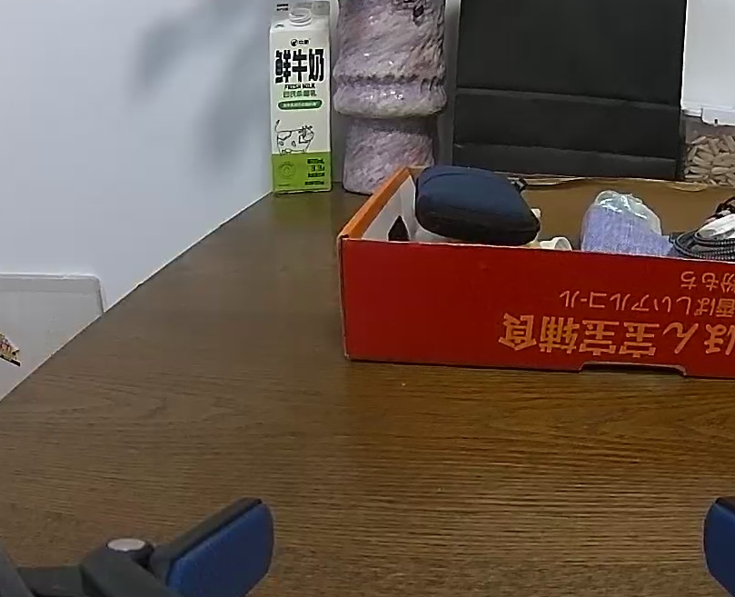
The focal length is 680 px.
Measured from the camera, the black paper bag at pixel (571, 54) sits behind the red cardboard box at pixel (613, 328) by 35.7 centimeters.
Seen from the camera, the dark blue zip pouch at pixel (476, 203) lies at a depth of 39.3 centimeters.
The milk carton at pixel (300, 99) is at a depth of 80.7 centimeters.
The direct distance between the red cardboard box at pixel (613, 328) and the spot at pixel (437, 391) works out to 10.2 centimeters.
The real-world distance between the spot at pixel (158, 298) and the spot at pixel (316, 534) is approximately 31.1 centimeters.
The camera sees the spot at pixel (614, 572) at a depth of 22.3 centimeters.
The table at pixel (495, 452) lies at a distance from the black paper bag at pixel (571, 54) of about 56.0 centimeters.
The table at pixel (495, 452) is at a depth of 30.4 centimeters.
